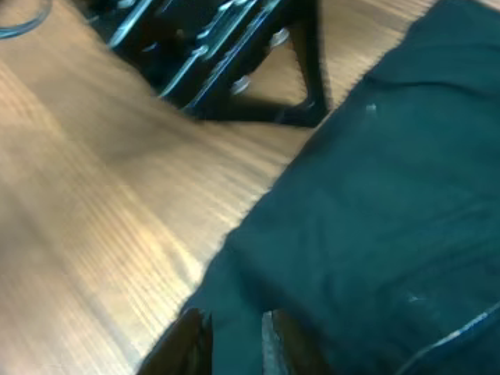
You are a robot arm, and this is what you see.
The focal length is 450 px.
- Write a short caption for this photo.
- Dark cloth beside a black object
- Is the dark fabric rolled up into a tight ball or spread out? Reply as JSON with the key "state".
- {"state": "spread out"}
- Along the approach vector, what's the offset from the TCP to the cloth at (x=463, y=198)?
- 14.2 centimetres ahead.
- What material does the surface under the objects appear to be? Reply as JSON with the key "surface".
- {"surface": "wood"}
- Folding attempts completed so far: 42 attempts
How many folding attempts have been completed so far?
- 42 attempts
